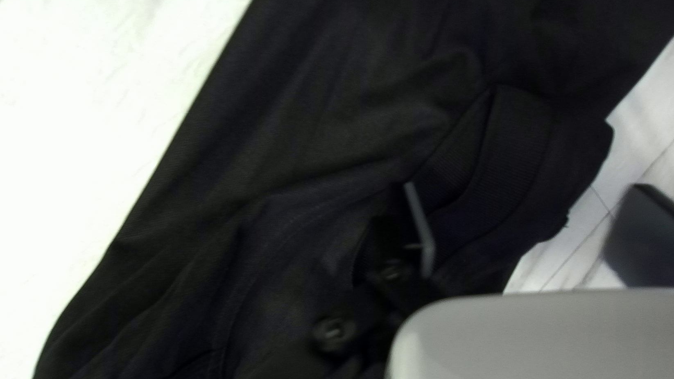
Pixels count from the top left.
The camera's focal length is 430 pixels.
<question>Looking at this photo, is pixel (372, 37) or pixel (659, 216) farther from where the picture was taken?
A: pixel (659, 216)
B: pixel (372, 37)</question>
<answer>B: pixel (372, 37)</answer>
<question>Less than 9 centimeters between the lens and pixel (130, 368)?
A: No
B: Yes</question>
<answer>A: No</answer>
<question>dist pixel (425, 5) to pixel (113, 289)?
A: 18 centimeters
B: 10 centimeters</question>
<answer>A: 18 centimeters</answer>
